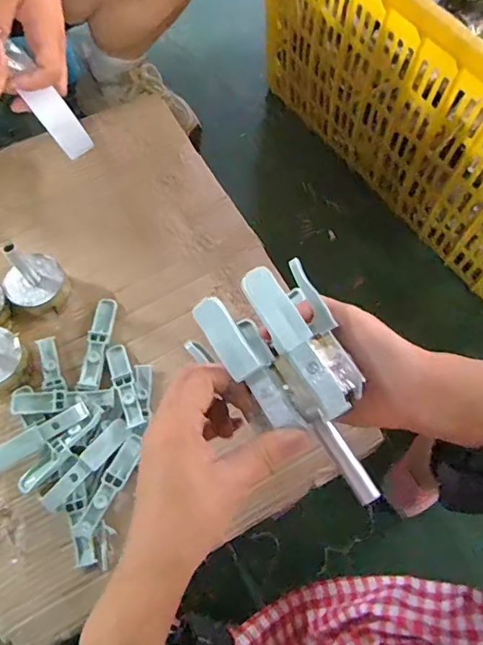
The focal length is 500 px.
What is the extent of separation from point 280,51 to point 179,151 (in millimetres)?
460

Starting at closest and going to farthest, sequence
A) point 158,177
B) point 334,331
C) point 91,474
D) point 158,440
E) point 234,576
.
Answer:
1. point 158,440
2. point 334,331
3. point 91,474
4. point 158,177
5. point 234,576

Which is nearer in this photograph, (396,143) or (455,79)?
(455,79)

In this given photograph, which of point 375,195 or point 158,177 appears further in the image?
point 375,195

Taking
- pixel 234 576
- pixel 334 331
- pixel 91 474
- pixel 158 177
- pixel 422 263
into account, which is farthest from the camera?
pixel 422 263

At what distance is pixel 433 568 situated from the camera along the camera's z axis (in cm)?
69.0

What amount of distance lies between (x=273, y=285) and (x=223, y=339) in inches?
1.74

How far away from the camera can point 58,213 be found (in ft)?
1.987

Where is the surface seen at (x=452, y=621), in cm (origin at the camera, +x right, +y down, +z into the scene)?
(18.1, 25.7, 43.0)

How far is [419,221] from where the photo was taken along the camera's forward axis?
92.3cm

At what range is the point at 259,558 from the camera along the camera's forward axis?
0.745 meters

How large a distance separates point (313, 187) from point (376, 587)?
736mm

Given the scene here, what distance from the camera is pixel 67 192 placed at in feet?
2.027

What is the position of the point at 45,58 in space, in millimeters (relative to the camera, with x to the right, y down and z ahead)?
(-186, -250, 475)

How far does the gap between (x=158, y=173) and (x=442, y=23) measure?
1.249 feet

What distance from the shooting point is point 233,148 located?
49.33 inches

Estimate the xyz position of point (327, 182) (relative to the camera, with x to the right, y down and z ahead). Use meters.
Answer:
(0.171, -0.279, 0.994)

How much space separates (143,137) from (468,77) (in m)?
0.420

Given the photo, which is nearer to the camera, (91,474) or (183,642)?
(183,642)

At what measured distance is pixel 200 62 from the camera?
1.195 metres

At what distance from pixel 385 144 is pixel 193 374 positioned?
2.275 ft

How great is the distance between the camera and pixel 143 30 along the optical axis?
2.452 feet

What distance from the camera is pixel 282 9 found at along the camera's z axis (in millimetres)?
874
